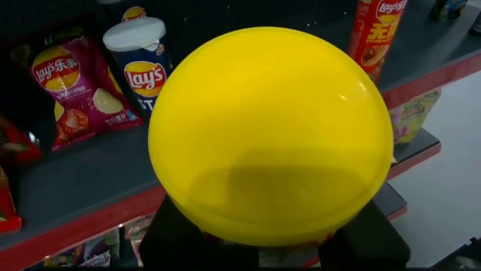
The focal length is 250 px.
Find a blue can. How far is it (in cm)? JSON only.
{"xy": [134, 38], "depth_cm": 25.9}
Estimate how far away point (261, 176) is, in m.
0.06
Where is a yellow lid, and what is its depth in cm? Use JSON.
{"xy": [271, 132], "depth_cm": 6.4}
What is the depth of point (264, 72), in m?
0.07
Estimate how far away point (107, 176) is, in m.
0.40
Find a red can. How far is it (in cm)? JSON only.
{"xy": [378, 12], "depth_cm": 37.5}
